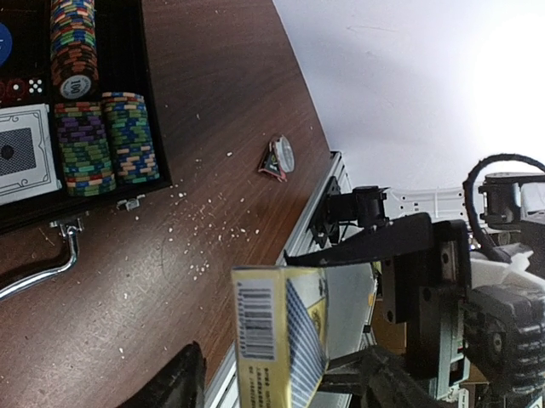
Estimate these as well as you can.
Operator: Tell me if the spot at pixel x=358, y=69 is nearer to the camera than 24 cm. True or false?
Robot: False.
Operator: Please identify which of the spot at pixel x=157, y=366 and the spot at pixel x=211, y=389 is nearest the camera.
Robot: The spot at pixel x=157, y=366.
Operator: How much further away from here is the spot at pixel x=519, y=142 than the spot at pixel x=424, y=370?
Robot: 42.2 cm.
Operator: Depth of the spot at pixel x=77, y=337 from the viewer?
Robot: 17.7 cm.
